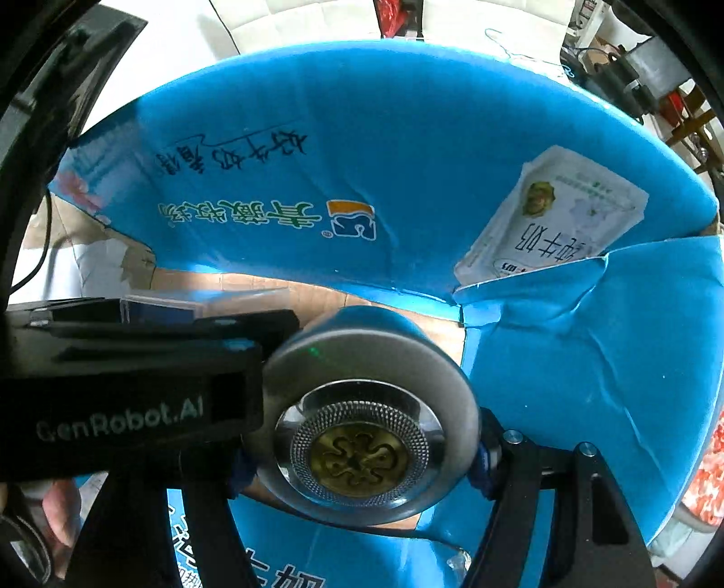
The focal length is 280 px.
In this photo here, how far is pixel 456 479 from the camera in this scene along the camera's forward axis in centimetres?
7.2

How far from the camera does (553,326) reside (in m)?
0.089

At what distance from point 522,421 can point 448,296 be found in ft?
0.219

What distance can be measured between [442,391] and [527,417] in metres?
0.060

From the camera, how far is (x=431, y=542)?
119 mm

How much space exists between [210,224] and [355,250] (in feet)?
0.225

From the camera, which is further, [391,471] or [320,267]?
[320,267]

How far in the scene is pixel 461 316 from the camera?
132 mm

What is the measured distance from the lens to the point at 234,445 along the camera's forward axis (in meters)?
0.074

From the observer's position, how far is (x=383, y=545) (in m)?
0.124

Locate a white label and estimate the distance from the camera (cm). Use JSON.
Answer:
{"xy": [556, 222], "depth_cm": 6.1}

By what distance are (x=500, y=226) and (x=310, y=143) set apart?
5.8 centimetres

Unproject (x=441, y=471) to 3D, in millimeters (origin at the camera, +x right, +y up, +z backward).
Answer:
(25, -50, -71)

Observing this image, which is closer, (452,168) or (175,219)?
(452,168)

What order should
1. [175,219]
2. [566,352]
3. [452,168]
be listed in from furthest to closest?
[175,219] > [566,352] > [452,168]

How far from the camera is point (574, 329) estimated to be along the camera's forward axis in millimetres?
79

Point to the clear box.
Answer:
(158,308)

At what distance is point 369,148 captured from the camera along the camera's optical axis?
59 millimetres

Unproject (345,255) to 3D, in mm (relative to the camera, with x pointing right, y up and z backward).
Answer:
(-5, 22, -115)
